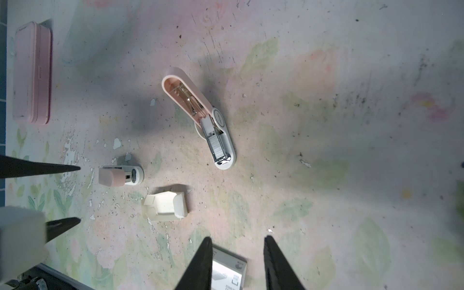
**Question:** If the stapler were moved to the opposite side of the gripper, would it then be to the left of the gripper from the camera's view?
**Answer:** No.

**Question:** To measure how far the stapler is from the gripper, holding the tape's zero end at the gripper, which way would the tape run as seen from the camera, left or right?
**Answer:** Left.

